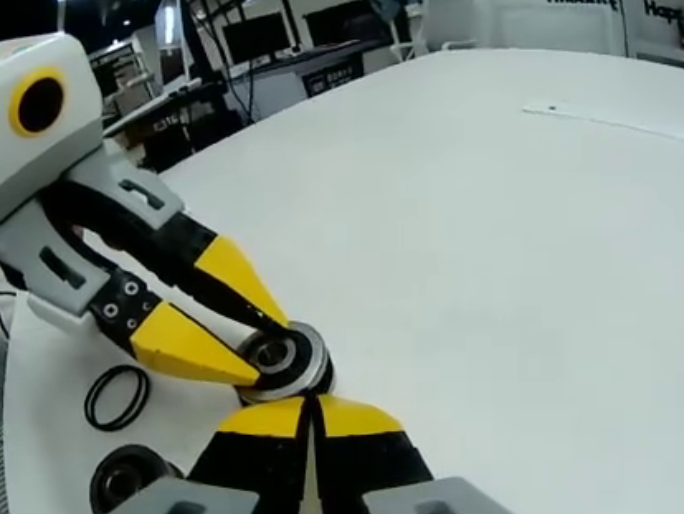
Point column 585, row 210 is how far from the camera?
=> 185 mm
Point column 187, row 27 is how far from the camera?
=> 532 mm
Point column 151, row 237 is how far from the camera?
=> 130 mm
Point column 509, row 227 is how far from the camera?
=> 194 mm
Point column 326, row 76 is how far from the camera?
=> 1919 mm
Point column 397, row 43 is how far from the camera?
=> 2039 mm
